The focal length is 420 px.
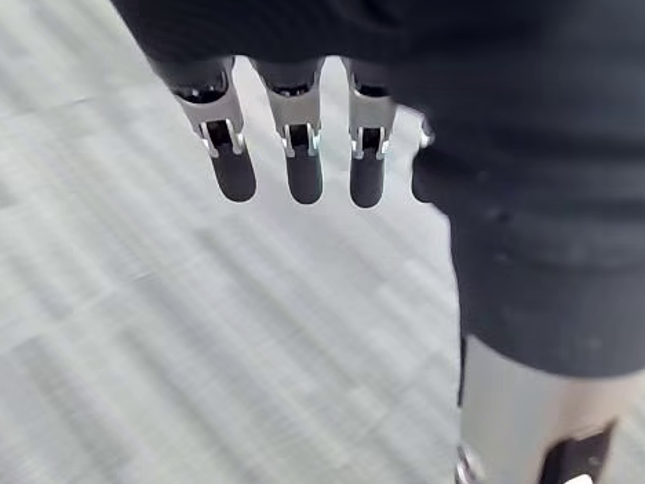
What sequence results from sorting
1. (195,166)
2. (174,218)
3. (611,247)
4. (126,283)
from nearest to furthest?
(611,247) < (126,283) < (174,218) < (195,166)

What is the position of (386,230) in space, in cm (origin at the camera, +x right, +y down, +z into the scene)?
(15.9, -2.6, 102.0)

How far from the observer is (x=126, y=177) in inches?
35.93

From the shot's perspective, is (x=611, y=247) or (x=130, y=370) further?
(x=130, y=370)

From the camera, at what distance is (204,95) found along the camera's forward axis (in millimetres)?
108

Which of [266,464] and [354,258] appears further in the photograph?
[354,258]

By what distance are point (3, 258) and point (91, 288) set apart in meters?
0.145

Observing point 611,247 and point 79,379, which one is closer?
point 611,247

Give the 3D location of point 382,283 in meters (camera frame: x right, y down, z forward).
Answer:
(0.133, 0.091, 0.904)

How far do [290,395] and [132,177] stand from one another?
56.5cm

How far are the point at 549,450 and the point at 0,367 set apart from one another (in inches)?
28.96

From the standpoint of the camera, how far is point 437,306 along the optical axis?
0.905 metres

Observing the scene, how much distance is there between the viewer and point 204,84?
0.094 m

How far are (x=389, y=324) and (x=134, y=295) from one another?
0.476 m

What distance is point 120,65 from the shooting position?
115.3 centimetres

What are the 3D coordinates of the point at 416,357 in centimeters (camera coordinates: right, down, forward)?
(18.8, 23.0, 80.3)

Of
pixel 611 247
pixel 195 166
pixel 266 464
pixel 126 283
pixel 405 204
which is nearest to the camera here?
pixel 611 247

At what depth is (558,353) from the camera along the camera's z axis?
0.057 metres

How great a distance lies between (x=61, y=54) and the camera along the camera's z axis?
1113mm

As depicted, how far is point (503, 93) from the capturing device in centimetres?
4.8

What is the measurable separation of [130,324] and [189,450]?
0.752ft

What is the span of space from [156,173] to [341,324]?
1.692ft

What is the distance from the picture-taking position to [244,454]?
61.0 centimetres
